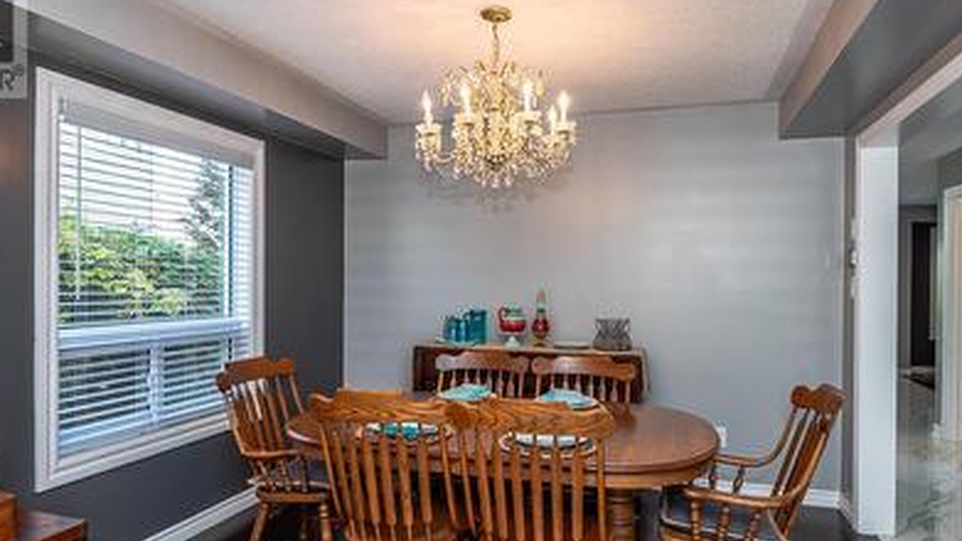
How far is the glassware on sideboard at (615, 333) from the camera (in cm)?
399.4
